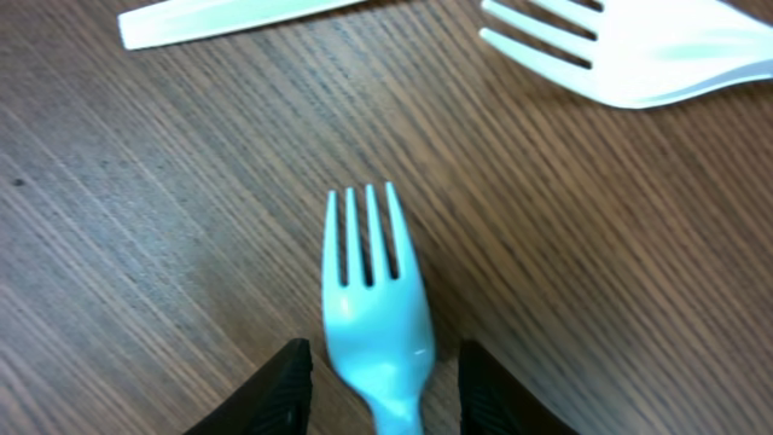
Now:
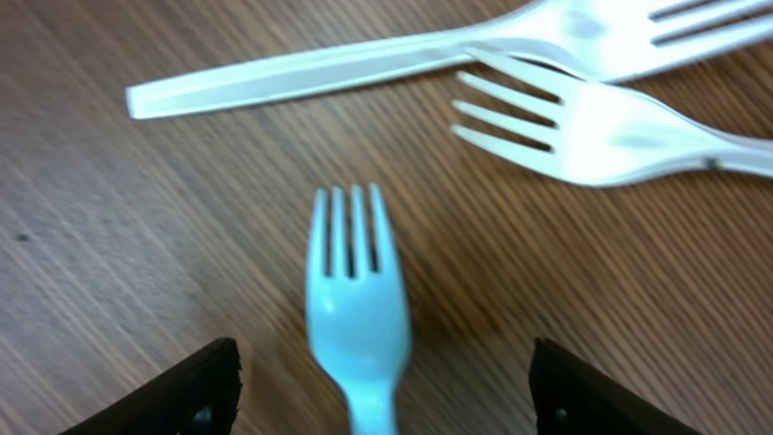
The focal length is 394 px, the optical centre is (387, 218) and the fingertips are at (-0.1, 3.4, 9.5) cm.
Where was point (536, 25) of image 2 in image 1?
out of view
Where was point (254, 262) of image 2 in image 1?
[260, 203]
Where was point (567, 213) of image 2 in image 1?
[605, 141]
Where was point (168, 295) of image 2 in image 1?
[172, 241]
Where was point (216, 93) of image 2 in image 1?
[213, 16]
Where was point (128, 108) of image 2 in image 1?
[121, 37]
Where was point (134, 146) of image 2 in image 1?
[129, 80]
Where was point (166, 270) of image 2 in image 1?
[168, 213]
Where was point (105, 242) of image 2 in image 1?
[104, 185]
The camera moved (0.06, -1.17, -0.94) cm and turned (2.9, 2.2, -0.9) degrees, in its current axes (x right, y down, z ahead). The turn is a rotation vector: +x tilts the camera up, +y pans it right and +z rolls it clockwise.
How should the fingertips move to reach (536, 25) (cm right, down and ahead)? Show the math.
In image 1: out of view, so can't triangulate
Estimated depth ≈ 9.9 cm
Right of the camera = (x − centre x) × depth / focal length = (536 − 387) × 9.9 / 394 = 3.7 cm
Down from the camera = (y − centre y) × depth / focal length = (25 − 218) × 9.9 / 394 = -4.8 cm
From the fingertips = (right, down, depth) − fingertips = (3.7, -4.8, 9.9) − (-0.1, 3.4, 9.5) = (3.8, -8.2, 0.4) cm
Between the fingers? no
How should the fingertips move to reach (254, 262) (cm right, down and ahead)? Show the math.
In image 1: (260, 203)
Lens distortion: small
With the camera's turn undone = (260, 203) rotated by (-2.9, -2.2, 0.9) degrees = (243, 221)
Shift in y = 221 − 262 = -41 px
Pixels from centre = 221 − 218 = 3 px
Depth = (focal length × move down − pixels from centre × move ahead) / shift = (394 × (-1.17) − 3 × (-0.94)) / (-41) = (-460.98 − (-2.82)) / (-41) = -458.16 / (-41) = 11.2 cm
Right of the camera = (x − centre x) × depth / focal length = (254 − 387) × 11.2 / 394 = -3.8 cm
Down from the camera = (y − centre y) × depth / focal length = (262 − 218) × 11.2 / 394 = 1.3 cm
From the fingertips = (right, down, depth) − fingertips = (-3.8, 1.3, 11.2) − (-0.1, 3.4, 9.5) = (-3.7, -2.1, 1.7) cm
Between the fingers? no
